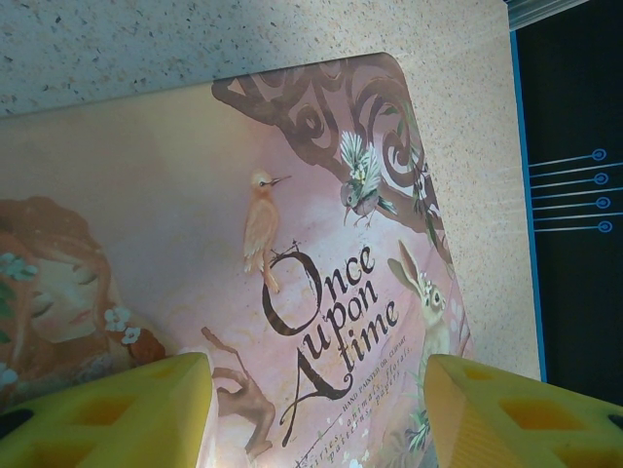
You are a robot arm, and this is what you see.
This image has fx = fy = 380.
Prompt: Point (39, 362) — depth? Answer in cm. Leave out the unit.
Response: 7.2

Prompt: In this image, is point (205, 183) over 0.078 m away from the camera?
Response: Yes

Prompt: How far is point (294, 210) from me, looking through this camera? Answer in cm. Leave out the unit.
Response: 12.2

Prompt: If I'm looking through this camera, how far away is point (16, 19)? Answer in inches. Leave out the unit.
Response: 5.7

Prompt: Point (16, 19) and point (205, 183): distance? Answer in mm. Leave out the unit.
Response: 120

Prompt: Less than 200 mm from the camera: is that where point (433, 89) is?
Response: No

